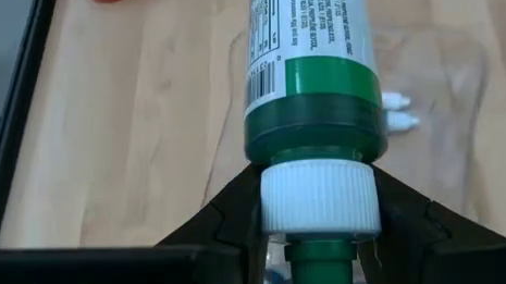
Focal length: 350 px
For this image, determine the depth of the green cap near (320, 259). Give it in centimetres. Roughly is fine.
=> 7 cm
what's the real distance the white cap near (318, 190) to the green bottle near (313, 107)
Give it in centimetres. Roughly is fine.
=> 2 cm
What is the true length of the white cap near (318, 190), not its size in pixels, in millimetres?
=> 25 mm
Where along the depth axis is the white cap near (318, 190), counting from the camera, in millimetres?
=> 74 mm
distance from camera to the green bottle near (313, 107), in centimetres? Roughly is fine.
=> 8 cm
